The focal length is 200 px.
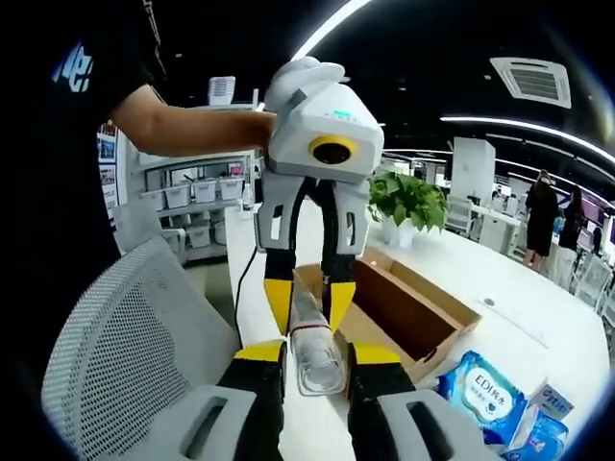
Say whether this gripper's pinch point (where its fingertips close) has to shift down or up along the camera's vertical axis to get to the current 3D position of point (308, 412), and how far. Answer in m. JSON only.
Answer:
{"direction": "down", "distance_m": 0.167}

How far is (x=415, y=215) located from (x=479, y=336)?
469 mm

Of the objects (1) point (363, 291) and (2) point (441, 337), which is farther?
(1) point (363, 291)

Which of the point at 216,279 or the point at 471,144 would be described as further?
the point at 471,144

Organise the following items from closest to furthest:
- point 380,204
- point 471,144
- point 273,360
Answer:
point 273,360 < point 380,204 < point 471,144

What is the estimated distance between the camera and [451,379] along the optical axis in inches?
7.58

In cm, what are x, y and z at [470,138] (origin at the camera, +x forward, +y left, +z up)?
(362.3, -404.5, 285.1)

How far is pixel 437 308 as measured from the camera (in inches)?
15.53

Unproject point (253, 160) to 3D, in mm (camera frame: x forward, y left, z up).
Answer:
(1926, 668, 906)

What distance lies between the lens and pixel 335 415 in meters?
0.201

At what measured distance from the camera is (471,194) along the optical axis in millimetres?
3987

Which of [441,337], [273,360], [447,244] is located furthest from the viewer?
[447,244]

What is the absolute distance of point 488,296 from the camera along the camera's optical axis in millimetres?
435

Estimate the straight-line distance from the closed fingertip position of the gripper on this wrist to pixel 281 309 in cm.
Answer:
4.2

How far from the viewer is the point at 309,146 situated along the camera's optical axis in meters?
0.109

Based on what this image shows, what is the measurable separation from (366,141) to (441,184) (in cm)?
616.5

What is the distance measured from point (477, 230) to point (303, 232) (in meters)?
3.179

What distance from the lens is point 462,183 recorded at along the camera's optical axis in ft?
13.606

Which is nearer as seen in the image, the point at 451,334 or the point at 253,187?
the point at 451,334

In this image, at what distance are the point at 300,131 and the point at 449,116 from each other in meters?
4.734

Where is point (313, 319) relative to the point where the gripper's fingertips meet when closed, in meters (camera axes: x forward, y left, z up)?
(0.011, 0.013, 0.003)

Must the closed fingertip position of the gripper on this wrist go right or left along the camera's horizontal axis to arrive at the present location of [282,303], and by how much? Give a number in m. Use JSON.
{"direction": "left", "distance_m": 0.037}

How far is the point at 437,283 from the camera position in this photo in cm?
51.9

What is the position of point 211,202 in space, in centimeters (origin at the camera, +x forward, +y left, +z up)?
(207.0, 120.3, 51.4)

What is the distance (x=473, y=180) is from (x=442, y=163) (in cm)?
113.9

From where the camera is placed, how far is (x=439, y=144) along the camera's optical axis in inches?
176.51

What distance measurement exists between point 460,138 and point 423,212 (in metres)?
5.475
